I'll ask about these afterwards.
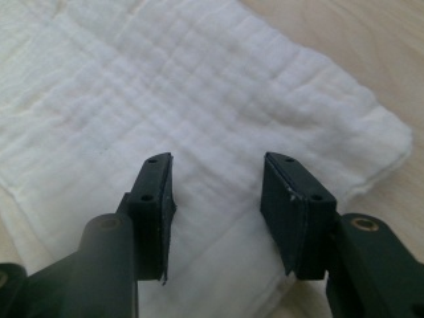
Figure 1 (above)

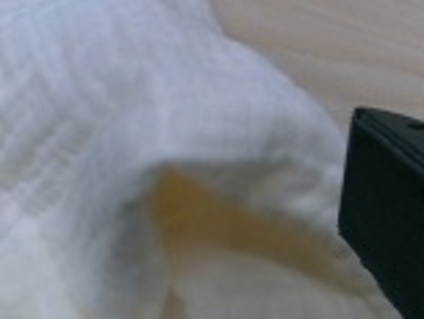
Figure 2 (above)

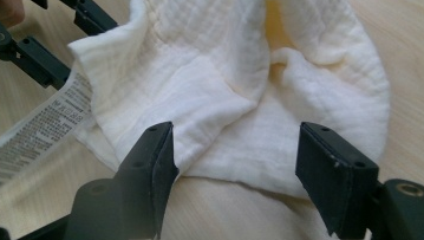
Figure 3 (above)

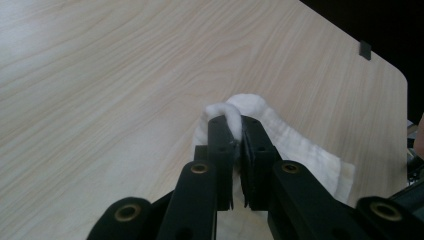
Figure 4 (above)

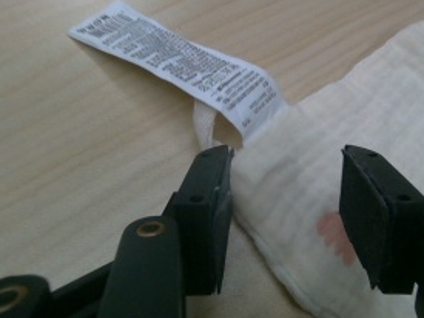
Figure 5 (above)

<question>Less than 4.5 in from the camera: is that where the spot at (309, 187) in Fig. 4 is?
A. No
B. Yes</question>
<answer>B. Yes</answer>
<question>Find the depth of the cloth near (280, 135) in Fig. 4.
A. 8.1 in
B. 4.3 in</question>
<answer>A. 8.1 in</answer>
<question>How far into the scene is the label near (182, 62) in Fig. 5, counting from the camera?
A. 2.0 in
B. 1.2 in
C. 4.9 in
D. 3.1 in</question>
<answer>C. 4.9 in</answer>
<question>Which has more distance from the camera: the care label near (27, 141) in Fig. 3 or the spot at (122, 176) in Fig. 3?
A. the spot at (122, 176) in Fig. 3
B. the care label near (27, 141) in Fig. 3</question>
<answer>B. the care label near (27, 141) in Fig. 3</answer>
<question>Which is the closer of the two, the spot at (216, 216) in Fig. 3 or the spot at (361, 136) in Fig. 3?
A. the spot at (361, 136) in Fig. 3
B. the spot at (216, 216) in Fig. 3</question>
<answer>A. the spot at (361, 136) in Fig. 3</answer>
